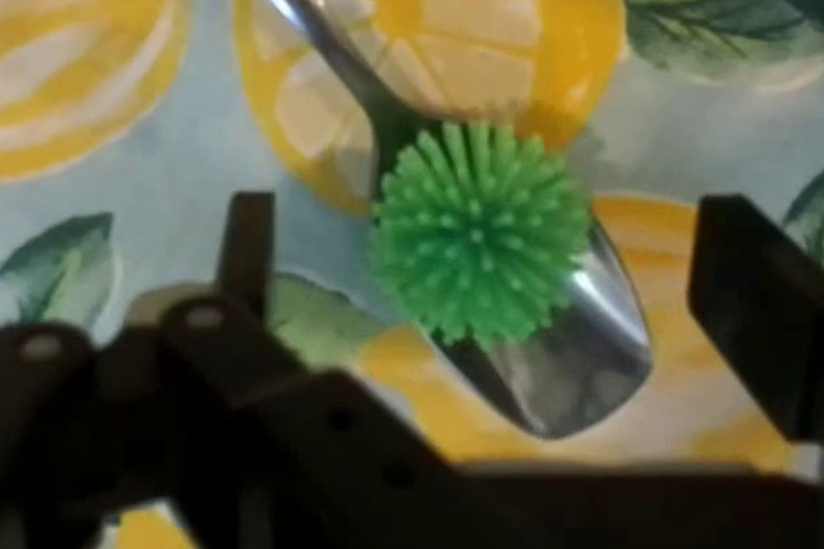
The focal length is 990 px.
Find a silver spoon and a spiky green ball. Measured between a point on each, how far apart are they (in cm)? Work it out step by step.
Silver spoon: pixel (554, 379), depth: about 19.4 cm
Spiky green ball: pixel (483, 204), depth: about 16.7 cm
Difference in the image plane: about 4.1 cm
Depth difference = 19.4 - 16.7 = 2.7 cm
Total distance = sqrt(difference in the image plane^2 + depth difference^2) = sqrt(4.1^2 + 2.7^2) = 4.9 cm
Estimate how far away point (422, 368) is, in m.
0.199
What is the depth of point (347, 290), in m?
0.195
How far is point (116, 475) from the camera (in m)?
0.115
